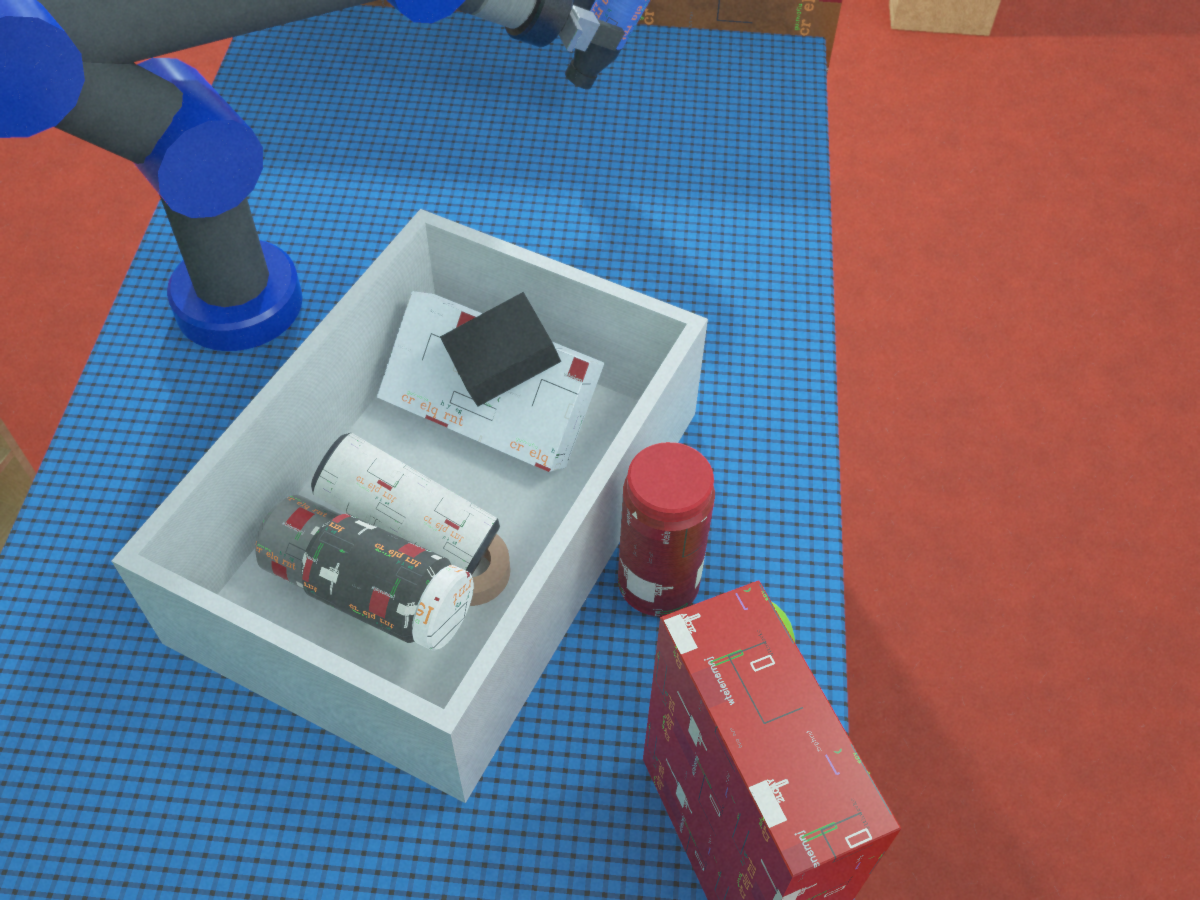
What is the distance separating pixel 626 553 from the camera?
850 mm

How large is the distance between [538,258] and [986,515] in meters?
1.19

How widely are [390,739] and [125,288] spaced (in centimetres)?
54.2

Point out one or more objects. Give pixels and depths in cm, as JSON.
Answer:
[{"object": "box", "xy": [500, 349], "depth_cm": 91.0}]

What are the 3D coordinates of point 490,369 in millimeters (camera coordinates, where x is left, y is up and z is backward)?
(83, 61, -904)

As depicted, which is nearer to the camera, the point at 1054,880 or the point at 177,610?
the point at 177,610

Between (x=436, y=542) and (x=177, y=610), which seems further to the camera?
(x=436, y=542)

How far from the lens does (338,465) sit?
2.792 ft

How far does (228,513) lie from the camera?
870mm

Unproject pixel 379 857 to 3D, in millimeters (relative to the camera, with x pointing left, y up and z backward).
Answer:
(147, -271, -791)

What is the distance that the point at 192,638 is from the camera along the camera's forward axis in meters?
0.83

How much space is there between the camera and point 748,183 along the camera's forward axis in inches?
46.70

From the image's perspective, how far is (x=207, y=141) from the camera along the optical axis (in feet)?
2.89

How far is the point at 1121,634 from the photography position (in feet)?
5.85

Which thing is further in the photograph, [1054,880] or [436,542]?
[1054,880]

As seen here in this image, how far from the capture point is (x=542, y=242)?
3.716 ft

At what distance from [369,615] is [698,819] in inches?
9.80

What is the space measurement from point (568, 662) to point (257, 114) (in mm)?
703
